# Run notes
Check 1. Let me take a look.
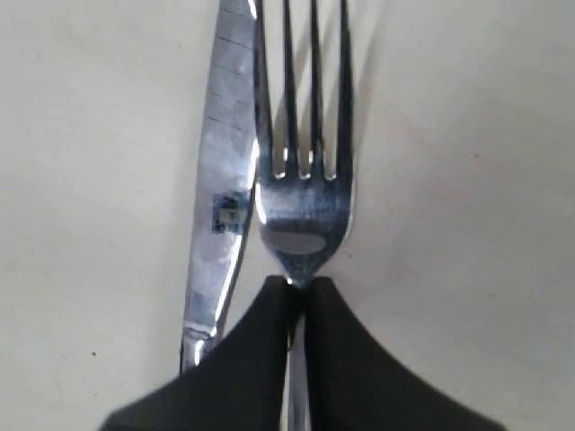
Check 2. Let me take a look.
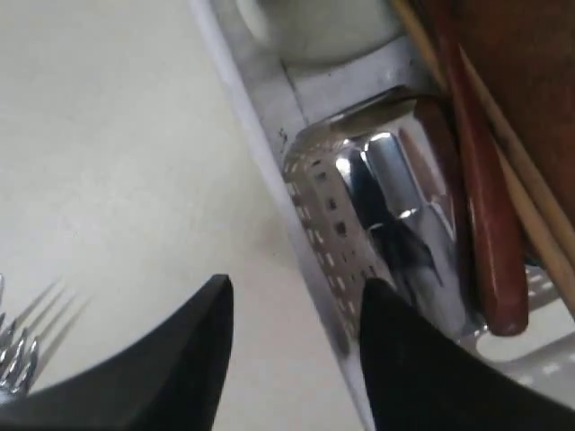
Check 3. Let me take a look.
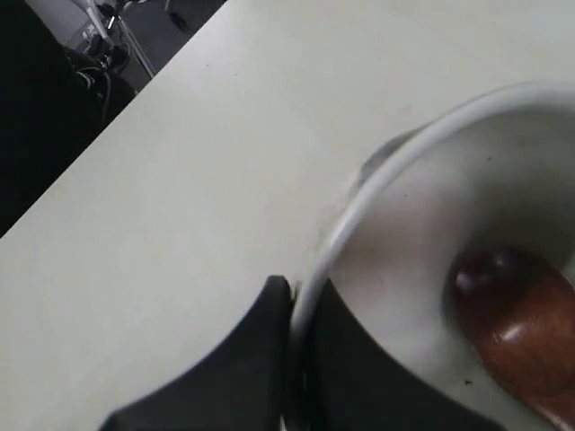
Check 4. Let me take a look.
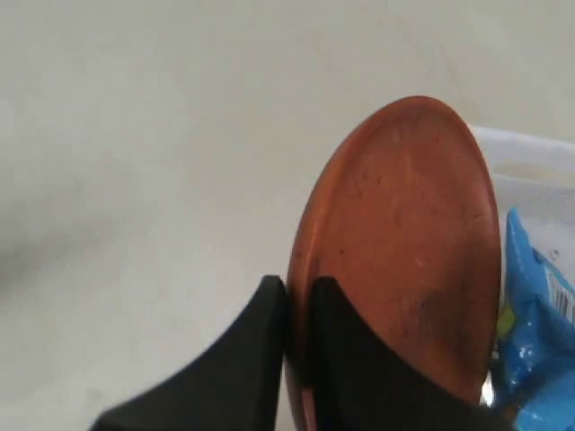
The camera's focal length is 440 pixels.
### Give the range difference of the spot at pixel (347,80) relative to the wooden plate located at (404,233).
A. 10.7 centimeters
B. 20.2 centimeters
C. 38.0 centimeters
B.

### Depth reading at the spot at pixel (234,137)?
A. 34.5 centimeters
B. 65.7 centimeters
A.

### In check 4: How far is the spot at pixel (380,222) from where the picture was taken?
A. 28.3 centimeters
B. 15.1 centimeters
B.

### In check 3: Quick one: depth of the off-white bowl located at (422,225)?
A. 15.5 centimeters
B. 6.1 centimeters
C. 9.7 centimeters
A.

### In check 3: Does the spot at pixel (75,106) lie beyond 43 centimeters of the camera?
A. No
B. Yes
B.

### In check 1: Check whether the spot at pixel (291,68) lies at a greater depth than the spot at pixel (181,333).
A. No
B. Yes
A.

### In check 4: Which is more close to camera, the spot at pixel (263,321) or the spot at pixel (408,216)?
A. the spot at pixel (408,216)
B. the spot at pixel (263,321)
B.

